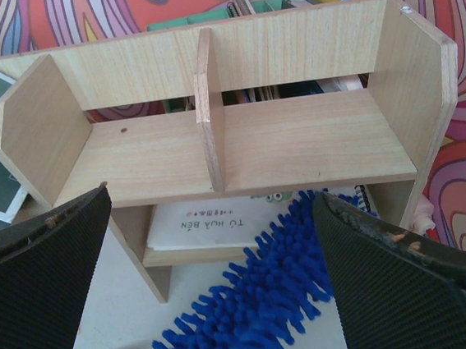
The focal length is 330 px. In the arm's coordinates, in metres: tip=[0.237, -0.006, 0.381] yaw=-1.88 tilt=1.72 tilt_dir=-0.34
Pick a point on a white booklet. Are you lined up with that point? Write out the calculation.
White booklet: pixel (214, 222)
Spot straight below the gripper: (247, 332)
Error right in the image ≈ -0.041 m
Error up in the image ≈ 0.167 m
Image right, in the arm's axes = (cos(yaw), sin(yaw)) = (cos(-1.88), sin(-1.88)) = (-0.304, -0.953)
Image up, in the arm's axes = (-sin(yaw), cos(yaw)) = (0.953, -0.304)
Move = error right * image right + error up * image up = -0.041 * (-0.304, -0.953) + 0.167 * (0.953, -0.304) = (0.172, -0.012) m
New position = tip + move = (0.237, -0.006) + (0.172, -0.012) = (0.409, -0.018) m
Distance to move = sqrt(0.172^2 + (-0.012)^2) = 0.172 m
Lined up (within 0.02 m)? 0.172 >= 0.02, so no
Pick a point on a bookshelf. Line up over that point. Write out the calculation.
Bookshelf: pixel (307, 142)
Spot straight below the gripper: (247, 332)
Error right in the image ≈ 0.082 m
Error up in the image ≈ 0.175 m
Image right, in the arm's axes = (cos(yaw), sin(yaw)) = (cos(-1.88), sin(-1.88)) = (-0.304, -0.953)
Image up, in the arm's axes = (-sin(yaw), cos(yaw)) = (0.953, -0.304)
Move = error right * image right + error up * image up = 0.082 * (-0.304, -0.953) + 0.175 * (0.953, -0.304) = (0.142, -0.131) m
New position = tip + move = (0.237, -0.006) + (0.142, -0.131) = (0.379, -0.137) m
Distance to move = sqrt(0.142^2 + (-0.131)^2) = 0.193 m
Lined up before the move (within 0.02 m)? 0.193 >= 0.02, so no
